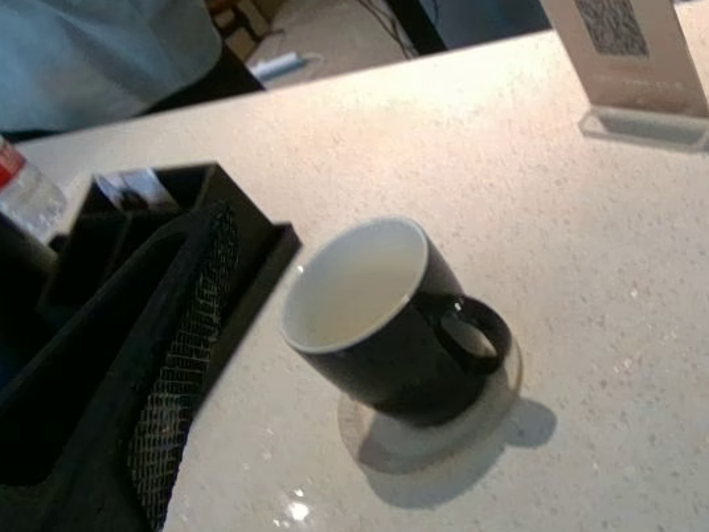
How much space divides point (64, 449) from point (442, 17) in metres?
1.99

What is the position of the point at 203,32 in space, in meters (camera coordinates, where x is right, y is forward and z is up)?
(-0.197, 1.208, 0.315)

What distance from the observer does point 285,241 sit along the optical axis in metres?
0.68

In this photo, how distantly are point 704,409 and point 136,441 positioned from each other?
1.170 feet

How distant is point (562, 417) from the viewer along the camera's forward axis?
43.5 cm

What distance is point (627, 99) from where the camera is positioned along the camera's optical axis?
21.43 inches

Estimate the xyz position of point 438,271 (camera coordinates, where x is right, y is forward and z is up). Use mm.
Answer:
(44, 436, -3)

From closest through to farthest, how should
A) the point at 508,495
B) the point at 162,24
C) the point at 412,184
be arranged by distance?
the point at 508,495
the point at 412,184
the point at 162,24

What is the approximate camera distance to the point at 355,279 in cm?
46.4

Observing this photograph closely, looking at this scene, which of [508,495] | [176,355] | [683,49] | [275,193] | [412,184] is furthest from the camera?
[275,193]

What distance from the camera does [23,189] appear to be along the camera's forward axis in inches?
38.41

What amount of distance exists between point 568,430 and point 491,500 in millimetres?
52

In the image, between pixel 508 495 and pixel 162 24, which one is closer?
pixel 508 495

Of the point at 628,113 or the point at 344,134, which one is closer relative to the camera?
the point at 628,113

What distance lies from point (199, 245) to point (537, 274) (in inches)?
16.71

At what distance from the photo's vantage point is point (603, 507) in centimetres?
38.9

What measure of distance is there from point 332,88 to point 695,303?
0.49 m

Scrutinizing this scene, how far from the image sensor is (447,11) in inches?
76.95

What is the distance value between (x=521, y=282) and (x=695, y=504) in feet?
0.62

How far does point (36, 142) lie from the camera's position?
4.012ft

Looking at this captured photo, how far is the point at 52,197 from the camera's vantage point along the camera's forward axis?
99.6 centimetres

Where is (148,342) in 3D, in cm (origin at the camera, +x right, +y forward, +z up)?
(-2.1, 9.5, -0.8)

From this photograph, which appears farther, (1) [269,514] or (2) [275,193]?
(2) [275,193]
